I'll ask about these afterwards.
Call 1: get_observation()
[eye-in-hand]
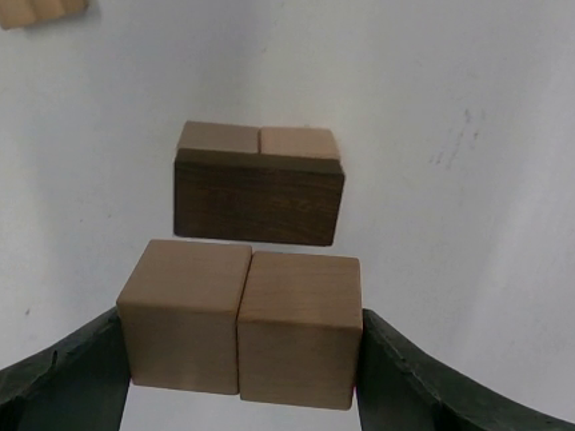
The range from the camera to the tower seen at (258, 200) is 7.4 inches.
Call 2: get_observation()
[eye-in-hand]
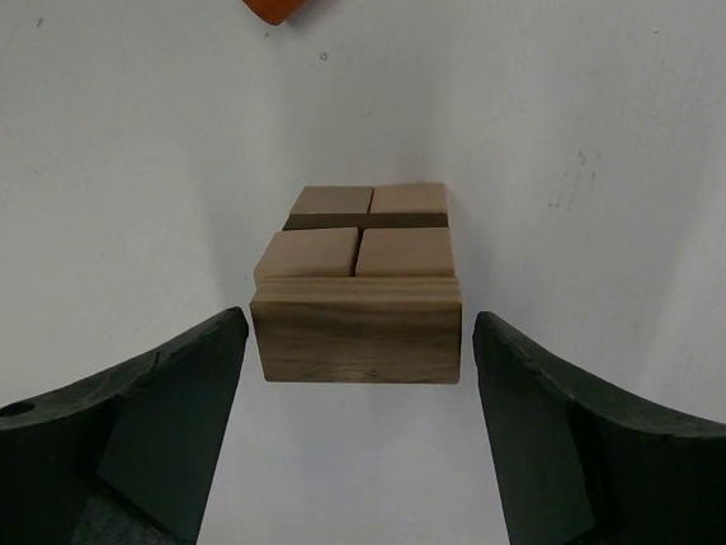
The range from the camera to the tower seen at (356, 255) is 6.3 inches.
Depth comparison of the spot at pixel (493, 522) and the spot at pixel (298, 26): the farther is the spot at pixel (493, 522).
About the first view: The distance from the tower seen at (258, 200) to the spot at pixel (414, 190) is 3.3 inches.
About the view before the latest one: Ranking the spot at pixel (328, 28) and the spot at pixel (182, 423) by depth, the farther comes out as the spot at pixel (182, 423).
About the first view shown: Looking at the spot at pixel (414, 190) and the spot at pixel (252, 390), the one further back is the spot at pixel (414, 190).
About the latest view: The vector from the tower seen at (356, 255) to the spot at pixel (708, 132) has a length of 5.9 inches.
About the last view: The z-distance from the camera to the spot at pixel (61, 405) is 3.1 inches.
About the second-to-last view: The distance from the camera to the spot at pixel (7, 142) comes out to 8.5 inches.
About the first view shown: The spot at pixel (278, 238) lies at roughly 7.7 inches from the camera.
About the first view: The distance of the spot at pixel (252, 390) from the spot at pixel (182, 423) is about 7.6 inches.
